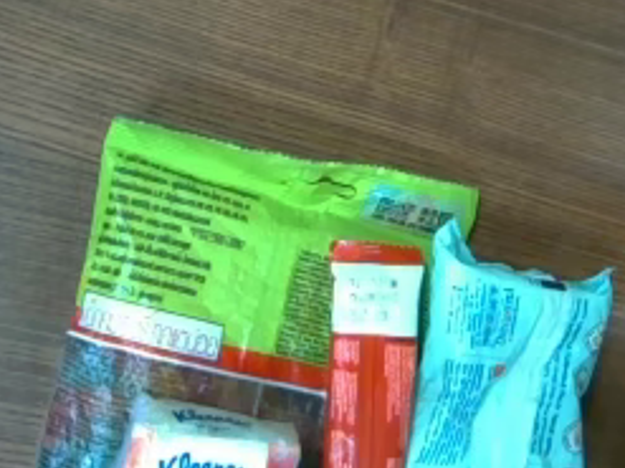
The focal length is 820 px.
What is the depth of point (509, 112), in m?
0.337
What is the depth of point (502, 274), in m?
0.290
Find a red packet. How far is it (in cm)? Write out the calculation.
Pixel: (378, 271)
Edges: (331, 409), (412, 412)
Size in pixels = √((412 - 331)² + (412 - 409)²) = 81 px
True size ≈ 2.8 cm
Depth = focal length · true size / size in pixels = 820 · 2.8 / 81 = 28.3 cm
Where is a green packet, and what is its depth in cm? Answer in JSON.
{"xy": [221, 216], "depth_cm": 28.6}
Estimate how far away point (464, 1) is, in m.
0.337
